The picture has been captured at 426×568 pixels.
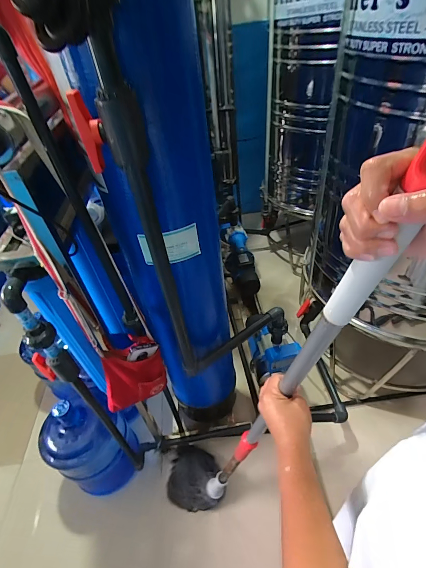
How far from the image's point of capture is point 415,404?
126.4 cm

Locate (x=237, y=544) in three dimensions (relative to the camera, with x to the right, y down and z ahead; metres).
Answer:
(0.082, 0.866, 1.013)

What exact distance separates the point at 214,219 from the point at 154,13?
0.442m

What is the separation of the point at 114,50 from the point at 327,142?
0.766m

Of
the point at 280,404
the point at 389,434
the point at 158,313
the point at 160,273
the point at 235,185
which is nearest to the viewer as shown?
the point at 280,404

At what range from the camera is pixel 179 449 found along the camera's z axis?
121.8 cm

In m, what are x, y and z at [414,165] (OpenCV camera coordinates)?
(0.136, -0.080, 0.206)

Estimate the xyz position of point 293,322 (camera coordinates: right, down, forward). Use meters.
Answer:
(0.472, 0.228, 1.781)

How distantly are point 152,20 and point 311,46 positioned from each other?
101.5 centimetres

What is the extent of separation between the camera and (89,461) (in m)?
0.940

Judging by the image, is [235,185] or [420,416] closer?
[420,416]

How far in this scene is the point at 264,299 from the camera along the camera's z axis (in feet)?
5.819

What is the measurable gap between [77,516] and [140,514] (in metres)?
0.207

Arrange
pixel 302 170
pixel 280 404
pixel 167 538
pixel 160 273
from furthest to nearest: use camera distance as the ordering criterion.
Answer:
pixel 302 170 → pixel 167 538 → pixel 160 273 → pixel 280 404

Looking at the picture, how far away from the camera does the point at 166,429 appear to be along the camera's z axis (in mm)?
1315

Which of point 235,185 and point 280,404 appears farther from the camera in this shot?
point 235,185

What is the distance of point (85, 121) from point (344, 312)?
1.329 feet

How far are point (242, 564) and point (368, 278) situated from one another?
1.141 m

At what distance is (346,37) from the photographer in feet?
2.390

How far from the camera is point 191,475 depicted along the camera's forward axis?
1101 millimetres

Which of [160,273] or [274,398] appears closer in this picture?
[274,398]

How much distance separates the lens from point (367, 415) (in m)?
1.264

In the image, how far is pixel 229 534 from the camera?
3.385ft
